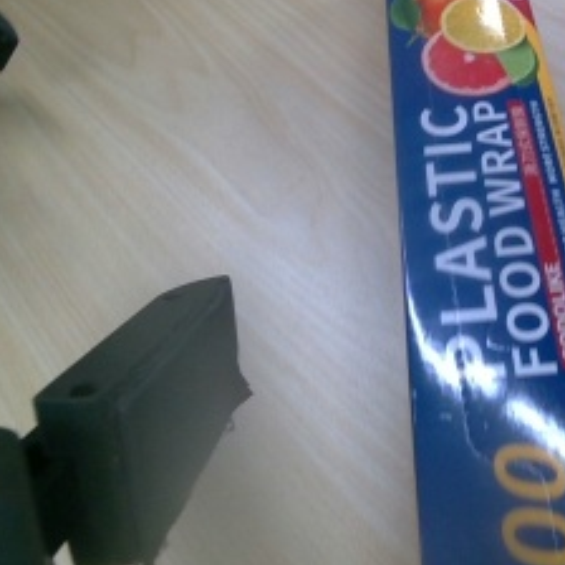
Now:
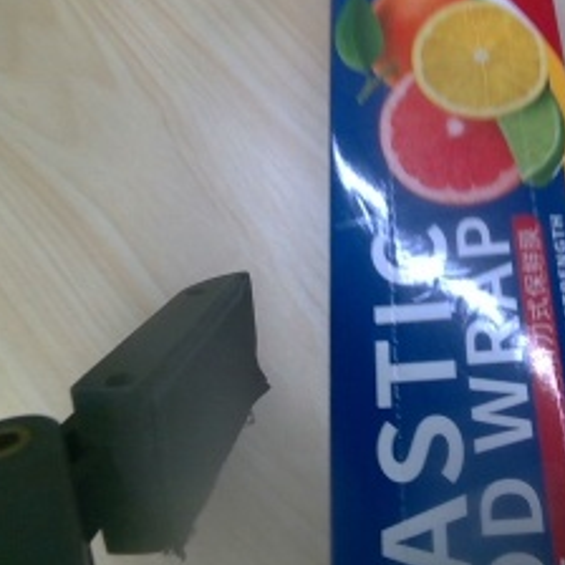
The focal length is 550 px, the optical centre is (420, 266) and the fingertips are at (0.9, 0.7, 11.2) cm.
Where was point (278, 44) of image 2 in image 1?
[331, 51]
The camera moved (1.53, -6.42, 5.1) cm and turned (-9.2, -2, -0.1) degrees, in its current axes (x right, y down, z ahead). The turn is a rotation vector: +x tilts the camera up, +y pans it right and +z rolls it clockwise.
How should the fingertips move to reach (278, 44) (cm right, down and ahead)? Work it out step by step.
In image 1: (331, 51)
Lens distortion: small
With the camera's turn undone = (331, 51) rotated by (9.2, 2, 0.1) degrees = (345, -57)
Disparity in y = -57 - 44 = -101 px
Pixels from centre = -57 - 266 = -323 px
Depth = (focal length · move down - pixels from centre · move ahead) / disparity = (550 · (-6.42) - (-323) · 5.1) / (-101) = (-3531 - (-1647.3)) / (-101) = -1883.7 / (-101) = 18.7 cm
Right of the camera = (x - centre x) · depth / focal length = (278 - 420) · 18.7 / 550 = -4.8 cm
Down from the camera = (y - centre y) · depth / focal length = (44 - 266) · 18.7 / 550 = -7.5 cm
From the fingertips = (right, down, depth) - fingertips = (-4.8, -7.5, 18.7) - (0.9, 0.7, 11.2) = (-5.7, -8.2, 7.5) cm
Would the fingertips close on that exact spot? no
